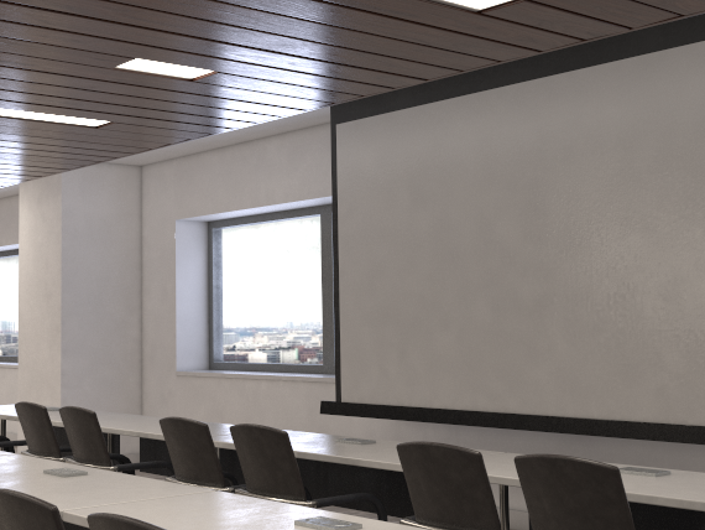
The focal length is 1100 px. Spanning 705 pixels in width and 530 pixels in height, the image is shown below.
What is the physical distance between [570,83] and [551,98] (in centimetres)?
15

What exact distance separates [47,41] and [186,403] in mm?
6226

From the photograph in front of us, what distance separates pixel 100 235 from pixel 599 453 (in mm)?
5538

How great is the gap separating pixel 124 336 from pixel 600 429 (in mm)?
5772

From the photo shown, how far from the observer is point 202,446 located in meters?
4.74

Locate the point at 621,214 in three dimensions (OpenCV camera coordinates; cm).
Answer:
(143, -27, 594)

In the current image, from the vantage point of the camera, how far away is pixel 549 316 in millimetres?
6271

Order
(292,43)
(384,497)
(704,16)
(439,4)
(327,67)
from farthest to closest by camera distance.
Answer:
(704,16)
(384,497)
(327,67)
(292,43)
(439,4)

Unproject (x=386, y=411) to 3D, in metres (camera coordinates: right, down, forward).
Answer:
(0.22, 0.95, 7.21)

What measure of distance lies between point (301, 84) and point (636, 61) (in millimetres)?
1905

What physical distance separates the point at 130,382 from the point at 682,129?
6482 millimetres

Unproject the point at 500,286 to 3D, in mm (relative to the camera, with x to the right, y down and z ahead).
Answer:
(870, 126, 6543)

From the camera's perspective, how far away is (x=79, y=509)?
10.9 ft

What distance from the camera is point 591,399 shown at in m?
6.05

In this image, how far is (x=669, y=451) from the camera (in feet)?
21.1

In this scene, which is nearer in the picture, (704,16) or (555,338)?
(704,16)

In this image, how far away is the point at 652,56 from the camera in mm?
5810

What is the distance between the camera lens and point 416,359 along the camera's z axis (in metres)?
7.04

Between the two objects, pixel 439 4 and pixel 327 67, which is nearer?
pixel 439 4

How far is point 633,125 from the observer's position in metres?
5.89

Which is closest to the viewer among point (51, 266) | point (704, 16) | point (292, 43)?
point (292, 43)

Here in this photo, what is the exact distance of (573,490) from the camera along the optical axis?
3.30m

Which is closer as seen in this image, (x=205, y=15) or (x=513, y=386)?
(x=205, y=15)
